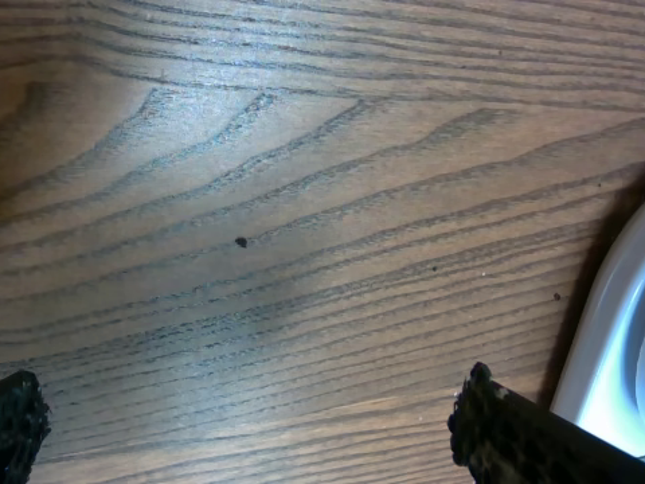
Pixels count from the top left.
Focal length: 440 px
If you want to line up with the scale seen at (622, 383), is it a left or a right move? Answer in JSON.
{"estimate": "right"}

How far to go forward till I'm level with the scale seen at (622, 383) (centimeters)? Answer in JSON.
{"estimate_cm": 7.7}

